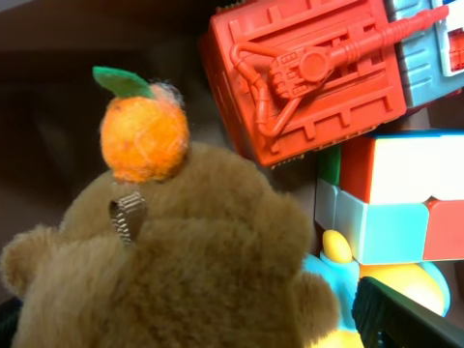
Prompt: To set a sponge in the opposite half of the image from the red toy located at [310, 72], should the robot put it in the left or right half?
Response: left

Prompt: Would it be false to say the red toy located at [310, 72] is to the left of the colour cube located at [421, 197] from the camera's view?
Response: no

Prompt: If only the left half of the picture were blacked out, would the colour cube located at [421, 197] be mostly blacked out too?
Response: no

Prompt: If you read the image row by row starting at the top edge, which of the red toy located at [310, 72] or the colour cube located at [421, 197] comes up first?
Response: the red toy

